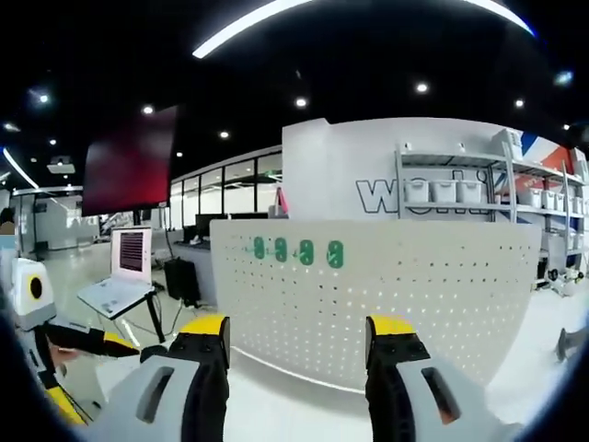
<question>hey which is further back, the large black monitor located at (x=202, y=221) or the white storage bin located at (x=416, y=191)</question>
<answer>large black monitor</answer>
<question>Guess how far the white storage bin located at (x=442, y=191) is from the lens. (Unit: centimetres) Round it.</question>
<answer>161</answer>
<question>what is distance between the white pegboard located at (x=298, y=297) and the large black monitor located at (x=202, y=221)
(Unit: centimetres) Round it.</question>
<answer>277</answer>
